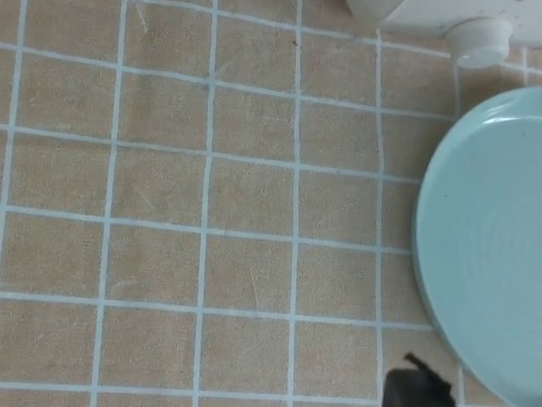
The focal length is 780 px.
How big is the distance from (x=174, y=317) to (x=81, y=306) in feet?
0.147

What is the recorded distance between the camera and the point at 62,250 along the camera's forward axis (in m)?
0.355

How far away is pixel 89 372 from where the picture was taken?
34.5 centimetres

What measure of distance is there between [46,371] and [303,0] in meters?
0.241

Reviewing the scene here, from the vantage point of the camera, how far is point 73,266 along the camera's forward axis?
0.355 metres

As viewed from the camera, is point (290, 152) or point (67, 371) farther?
point (290, 152)

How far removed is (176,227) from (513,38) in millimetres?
207

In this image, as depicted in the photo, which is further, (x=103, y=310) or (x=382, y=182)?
(x=382, y=182)

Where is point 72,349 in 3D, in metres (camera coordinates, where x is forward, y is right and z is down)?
(0.345, -0.089, 0.066)

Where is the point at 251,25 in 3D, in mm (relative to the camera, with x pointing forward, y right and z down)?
(422, -10, -95)

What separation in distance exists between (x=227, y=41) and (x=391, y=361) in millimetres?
187

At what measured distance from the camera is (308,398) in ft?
1.259

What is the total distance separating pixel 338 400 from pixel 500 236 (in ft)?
0.461

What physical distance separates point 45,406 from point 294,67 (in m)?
0.217

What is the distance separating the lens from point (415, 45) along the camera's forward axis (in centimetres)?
45.9

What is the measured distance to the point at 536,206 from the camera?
1.540 feet

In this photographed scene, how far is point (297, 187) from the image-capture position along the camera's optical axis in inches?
16.13

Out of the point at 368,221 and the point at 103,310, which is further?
the point at 368,221

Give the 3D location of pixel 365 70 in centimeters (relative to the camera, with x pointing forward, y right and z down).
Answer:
(44.3, 5.2, -7.3)

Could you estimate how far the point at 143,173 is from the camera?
37.9cm

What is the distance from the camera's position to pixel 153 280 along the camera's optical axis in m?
0.368
